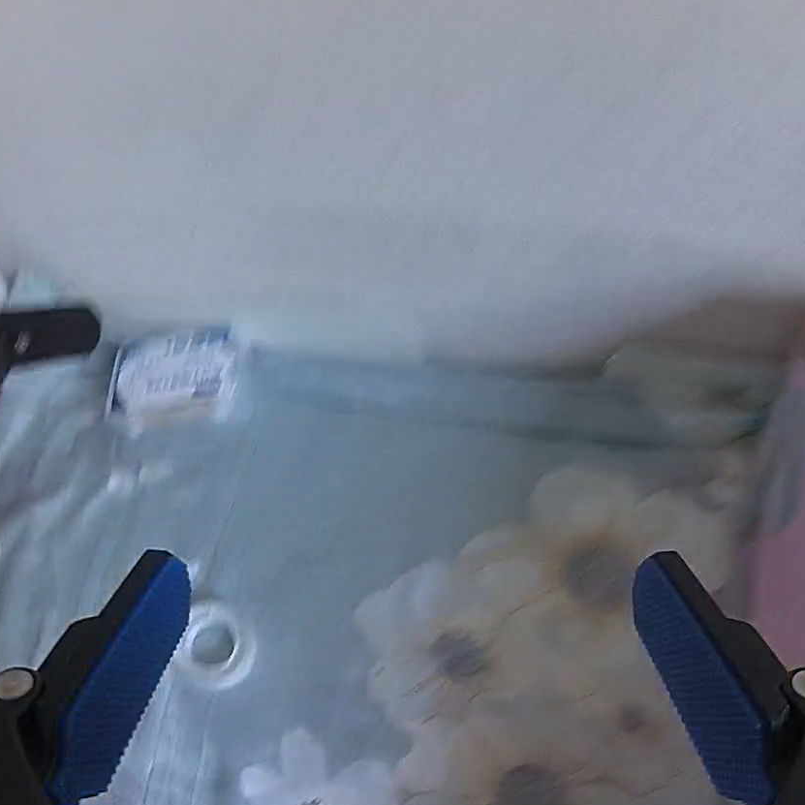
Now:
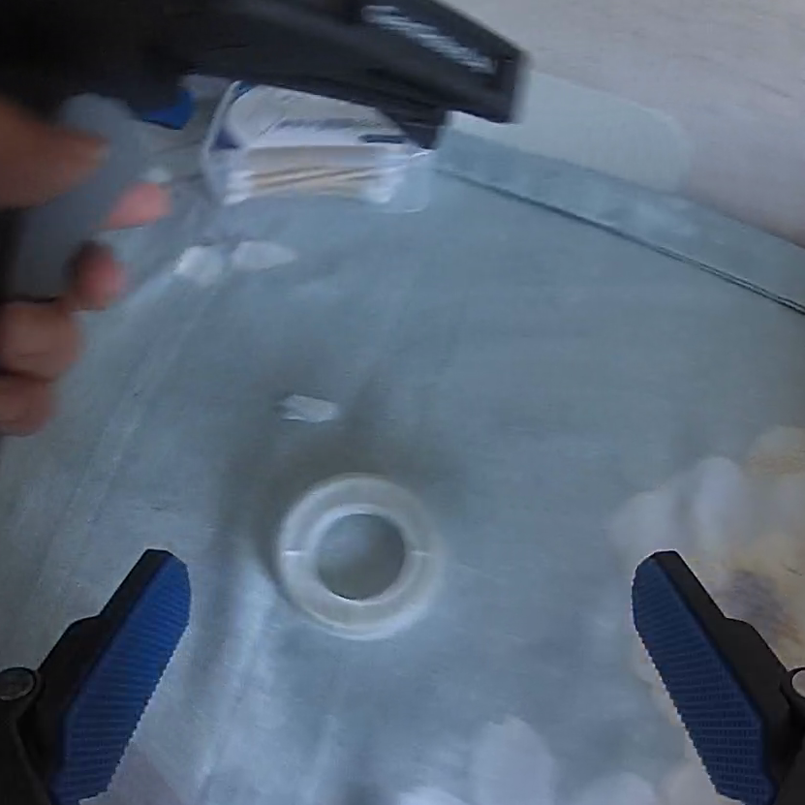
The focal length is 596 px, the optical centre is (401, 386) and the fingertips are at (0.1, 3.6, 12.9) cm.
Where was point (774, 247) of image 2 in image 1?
[499, 387]
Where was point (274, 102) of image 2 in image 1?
[143, 370]
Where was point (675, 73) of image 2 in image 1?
[386, 287]
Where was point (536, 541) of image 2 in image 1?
[309, 628]
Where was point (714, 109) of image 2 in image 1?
[427, 299]
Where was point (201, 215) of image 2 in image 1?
[118, 448]
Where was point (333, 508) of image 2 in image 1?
[199, 622]
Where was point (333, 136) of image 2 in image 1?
[182, 384]
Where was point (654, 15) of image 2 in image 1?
[356, 255]
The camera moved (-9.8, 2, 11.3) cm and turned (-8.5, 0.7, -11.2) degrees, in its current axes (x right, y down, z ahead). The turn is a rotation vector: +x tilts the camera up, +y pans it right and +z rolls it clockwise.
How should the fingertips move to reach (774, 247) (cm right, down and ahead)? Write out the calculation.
Match in image 1: (499, 387)
Lens distortion: too large to triangulate
Depth ≈ 20.7 cm
Right of the camera ≈ 15.5 cm
Down from the camera ≈ -5.8 cm
Offset = (right, down, depth) − fingertips = (15.5, -5.8, 20.7) − (0.1, 3.6, 12.9) = (15.4, -9.4, 7.8) cm
Between the fingers? no
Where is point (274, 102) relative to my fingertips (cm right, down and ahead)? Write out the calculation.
Match in image 1: (143, 370)
Lens distortion: too large to triangulate
Depth ≈ 19.5 cm
Right of the camera ≈ -4.6 cm
Down from the camera ≈ -10.3 cm
Offset = (right, down, depth) − fingertips = (-4.6, -10.3, 19.5) − (0.1, 3.6, 12.9) = (-4.7, -13.9, 6.6) cm
Between the fingers? no
